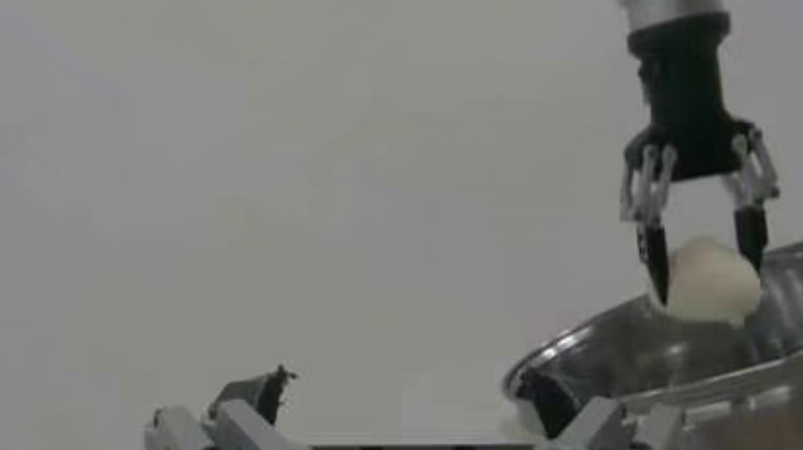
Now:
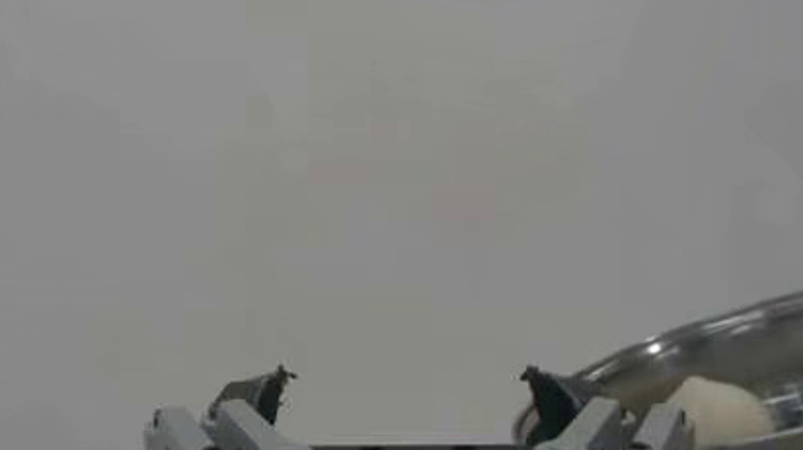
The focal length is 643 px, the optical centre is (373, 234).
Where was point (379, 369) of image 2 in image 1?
[373, 337]
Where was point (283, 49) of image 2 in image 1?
[270, 21]
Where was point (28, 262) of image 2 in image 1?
[22, 239]
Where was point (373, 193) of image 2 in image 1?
[363, 164]
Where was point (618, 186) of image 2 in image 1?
[606, 151]
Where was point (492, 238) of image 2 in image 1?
[482, 205]
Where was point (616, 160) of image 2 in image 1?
[604, 125]
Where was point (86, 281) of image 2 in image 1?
[81, 257]
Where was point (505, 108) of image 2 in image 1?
[493, 75]
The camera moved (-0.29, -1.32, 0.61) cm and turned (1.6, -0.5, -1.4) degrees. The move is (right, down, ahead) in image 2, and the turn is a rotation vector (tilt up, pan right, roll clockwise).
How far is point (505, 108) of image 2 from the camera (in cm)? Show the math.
In image 1: (493, 75)
Lens distortion: small
Corrected for the turn = (493, 75) rotated by (-1.6, 0.5, 1.4) degrees = (502, 97)
Shift in y = 97 − 108 = -11 px
Pixels from centre = 97 − 234 = -137 px
Depth = (focal length × move down − pixels from centre × move ahead) / shift = (643 × (-1.32) − (-137) × 0.61) / (-11) = (-848.76 − (-83.57)) / (-11) = -765.19 / (-11) = 69.6 cm
